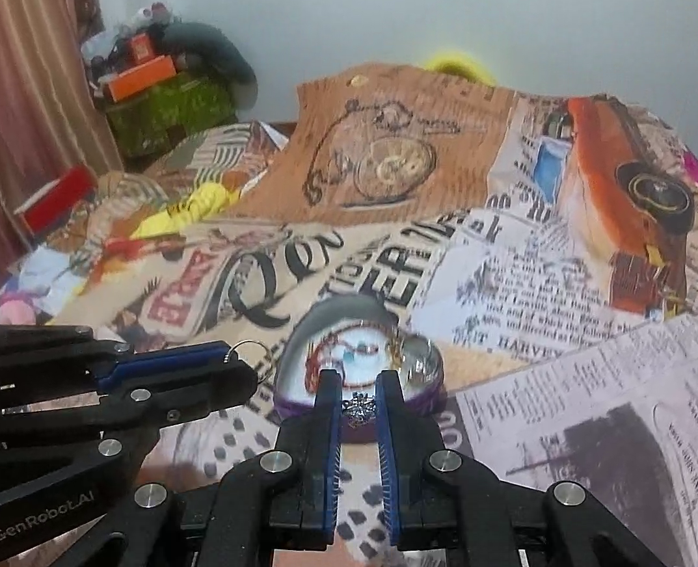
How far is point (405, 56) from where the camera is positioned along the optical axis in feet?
4.283

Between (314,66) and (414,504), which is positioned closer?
(414,504)

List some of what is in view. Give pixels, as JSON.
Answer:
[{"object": "small silver charm", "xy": [360, 410]}]

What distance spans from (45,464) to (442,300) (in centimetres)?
27.6

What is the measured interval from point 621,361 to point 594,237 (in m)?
0.287

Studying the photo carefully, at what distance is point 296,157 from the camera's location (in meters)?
0.684

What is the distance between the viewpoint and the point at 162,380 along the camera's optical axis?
128mm

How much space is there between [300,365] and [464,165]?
1.289ft

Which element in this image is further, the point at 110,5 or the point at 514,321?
the point at 110,5

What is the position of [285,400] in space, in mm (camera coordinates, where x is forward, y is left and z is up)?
(216, 35, -65)

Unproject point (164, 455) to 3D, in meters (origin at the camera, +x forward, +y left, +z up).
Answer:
(0.212, 0.113, -0.105)

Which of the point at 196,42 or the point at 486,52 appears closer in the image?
the point at 486,52

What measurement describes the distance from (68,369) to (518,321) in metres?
0.277

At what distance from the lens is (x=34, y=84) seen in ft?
3.983

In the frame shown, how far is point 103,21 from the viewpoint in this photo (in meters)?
1.503

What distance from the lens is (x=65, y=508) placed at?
68 millimetres

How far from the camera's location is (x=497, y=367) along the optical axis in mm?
252

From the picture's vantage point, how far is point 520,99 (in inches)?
28.00
